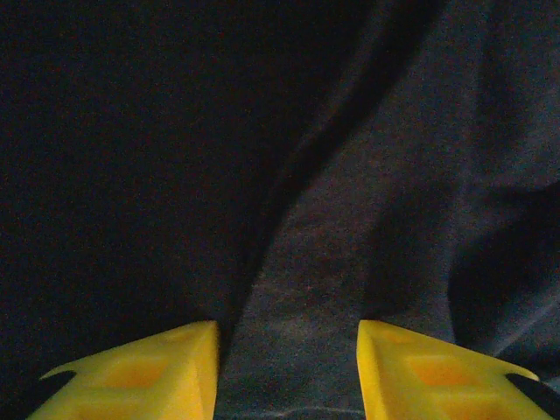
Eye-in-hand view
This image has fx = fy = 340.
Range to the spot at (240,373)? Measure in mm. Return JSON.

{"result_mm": 92}

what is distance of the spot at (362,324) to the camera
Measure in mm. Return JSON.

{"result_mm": 87}

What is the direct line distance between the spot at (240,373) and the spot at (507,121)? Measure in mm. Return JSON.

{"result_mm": 91}

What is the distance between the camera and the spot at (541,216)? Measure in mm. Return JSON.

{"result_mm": 92}

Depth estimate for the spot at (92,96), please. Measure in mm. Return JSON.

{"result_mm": 62}

